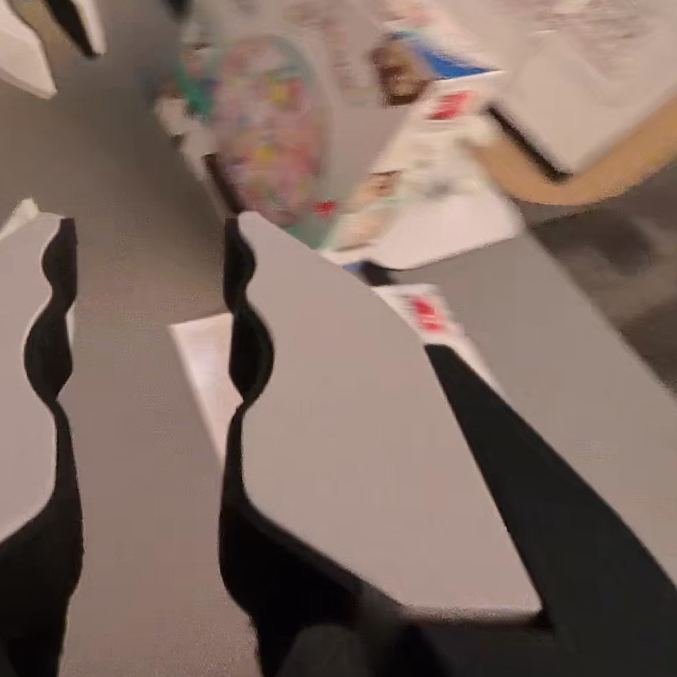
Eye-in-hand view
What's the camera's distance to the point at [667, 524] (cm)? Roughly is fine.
The depth is 52 cm.
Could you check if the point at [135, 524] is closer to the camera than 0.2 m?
no
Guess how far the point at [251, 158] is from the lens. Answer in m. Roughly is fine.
Depth: 0.44 m.
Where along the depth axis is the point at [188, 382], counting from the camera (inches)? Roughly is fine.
It's 16 in away.
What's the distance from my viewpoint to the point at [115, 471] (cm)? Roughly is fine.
36 cm, roughly.
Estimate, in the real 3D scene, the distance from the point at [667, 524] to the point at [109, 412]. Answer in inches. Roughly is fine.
Roughly 14 in.
